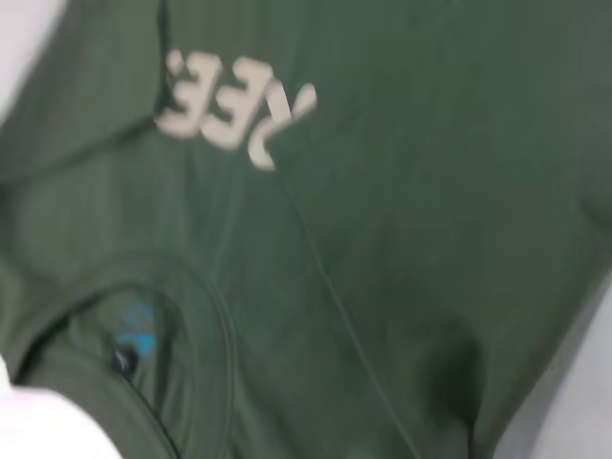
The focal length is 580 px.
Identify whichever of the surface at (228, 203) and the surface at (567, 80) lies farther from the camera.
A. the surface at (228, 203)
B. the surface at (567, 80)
A
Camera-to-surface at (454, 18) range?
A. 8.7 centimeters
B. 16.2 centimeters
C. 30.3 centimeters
C
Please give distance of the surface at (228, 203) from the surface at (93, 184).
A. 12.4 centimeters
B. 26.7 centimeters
A
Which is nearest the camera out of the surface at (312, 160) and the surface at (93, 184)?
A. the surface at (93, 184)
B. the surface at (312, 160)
B
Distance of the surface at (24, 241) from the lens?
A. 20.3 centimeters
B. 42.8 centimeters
B
